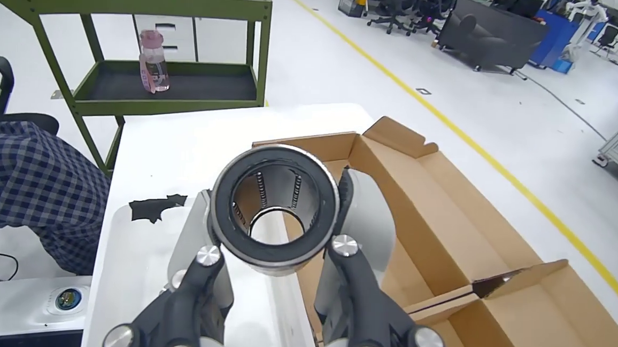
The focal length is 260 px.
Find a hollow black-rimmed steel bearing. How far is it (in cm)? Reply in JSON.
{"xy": [275, 161], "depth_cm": 11.3}
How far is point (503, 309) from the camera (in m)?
0.29
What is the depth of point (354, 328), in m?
0.07
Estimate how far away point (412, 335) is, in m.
0.07
